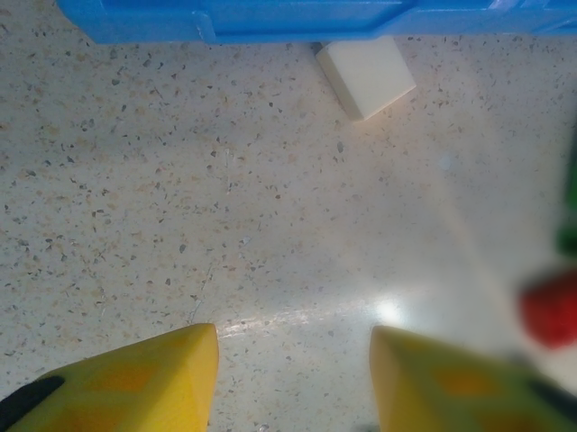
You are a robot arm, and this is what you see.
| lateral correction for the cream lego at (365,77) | right |
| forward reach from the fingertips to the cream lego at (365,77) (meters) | 0.107 |
